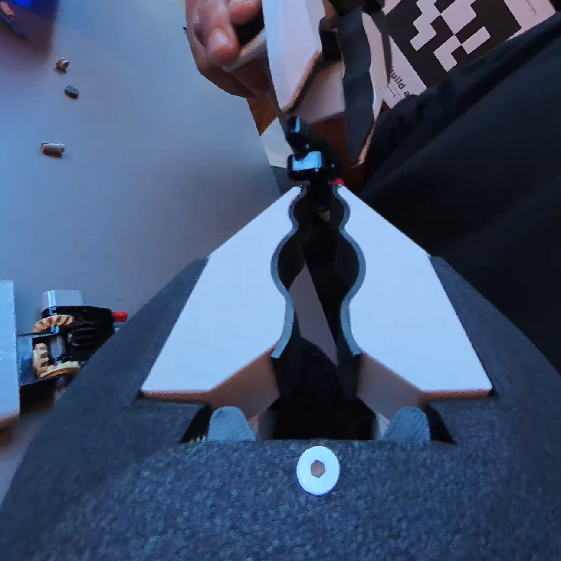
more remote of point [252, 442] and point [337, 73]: point [337, 73]
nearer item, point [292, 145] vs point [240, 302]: point [240, 302]
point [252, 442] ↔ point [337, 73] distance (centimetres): 17.6
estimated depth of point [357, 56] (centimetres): 15.8
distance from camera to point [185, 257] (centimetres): 22.9
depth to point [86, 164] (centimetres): 21.5
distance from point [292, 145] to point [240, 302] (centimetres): 6.8
